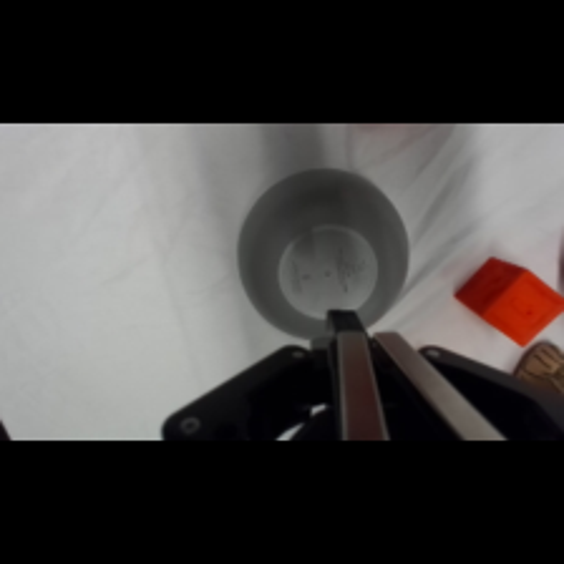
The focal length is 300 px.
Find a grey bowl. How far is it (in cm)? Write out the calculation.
Pixel: (315, 242)
Opposite edges: (239, 270), (406, 234)
Span in the image = √((406 - 239)² + (270 - 234)²) = 171 px
Physical span ≈ 16.1 cm
Depth = focal length × physical span / span in the image = 300 × 16.1 / 171 = 28.2 cm
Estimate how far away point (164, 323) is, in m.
0.346
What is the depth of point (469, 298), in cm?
31.2
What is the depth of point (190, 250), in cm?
32.2
